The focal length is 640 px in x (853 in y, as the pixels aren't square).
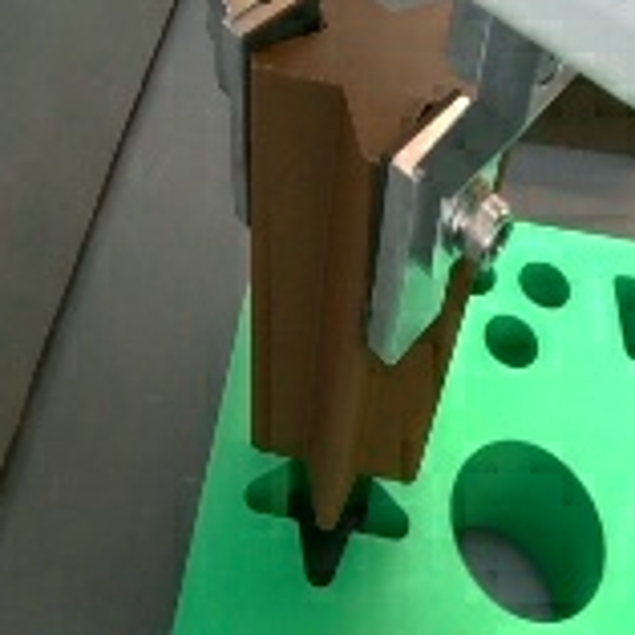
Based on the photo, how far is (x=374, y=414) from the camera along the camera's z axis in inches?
6.56

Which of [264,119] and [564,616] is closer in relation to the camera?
[264,119]

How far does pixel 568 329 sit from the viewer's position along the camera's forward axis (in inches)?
10.39

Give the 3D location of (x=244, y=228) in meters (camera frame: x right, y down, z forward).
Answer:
(-0.041, -0.037, 0.359)

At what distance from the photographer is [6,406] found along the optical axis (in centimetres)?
27.5

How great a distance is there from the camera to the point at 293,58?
130 mm

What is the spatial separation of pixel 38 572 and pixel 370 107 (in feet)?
0.68

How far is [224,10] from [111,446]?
19.0cm

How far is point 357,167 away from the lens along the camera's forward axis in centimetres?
12.0

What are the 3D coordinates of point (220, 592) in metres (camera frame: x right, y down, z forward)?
(-0.031, 0.066, 0.198)

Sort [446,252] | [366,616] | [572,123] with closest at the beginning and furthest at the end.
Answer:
[446,252], [366,616], [572,123]

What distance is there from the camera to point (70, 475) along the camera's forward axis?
272 mm

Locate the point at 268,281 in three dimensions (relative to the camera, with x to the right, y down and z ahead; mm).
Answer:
(-12, -6, 150)

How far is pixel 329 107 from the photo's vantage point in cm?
12.8

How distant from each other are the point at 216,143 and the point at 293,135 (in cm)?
27.8

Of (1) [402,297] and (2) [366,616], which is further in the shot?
(2) [366,616]

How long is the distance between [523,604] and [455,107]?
0.18 metres

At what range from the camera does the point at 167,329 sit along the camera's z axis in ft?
1.05

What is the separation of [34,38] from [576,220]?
31.6 centimetres

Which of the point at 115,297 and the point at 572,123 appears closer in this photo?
the point at 115,297

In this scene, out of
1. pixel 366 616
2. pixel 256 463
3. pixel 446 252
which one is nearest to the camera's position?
pixel 446 252

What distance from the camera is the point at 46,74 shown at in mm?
350

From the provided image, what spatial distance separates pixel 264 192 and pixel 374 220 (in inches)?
1.16
